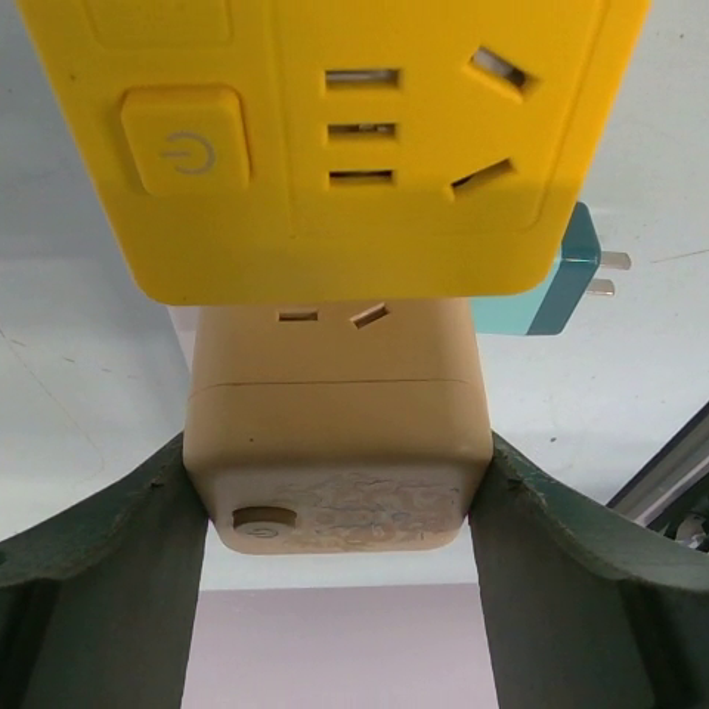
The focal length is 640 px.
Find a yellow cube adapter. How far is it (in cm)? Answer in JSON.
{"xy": [336, 146], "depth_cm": 6.8}
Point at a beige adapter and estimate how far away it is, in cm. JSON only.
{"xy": [336, 454], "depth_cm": 10.9}
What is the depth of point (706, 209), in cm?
20.2
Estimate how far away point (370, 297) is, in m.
0.090
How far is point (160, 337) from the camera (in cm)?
24.6
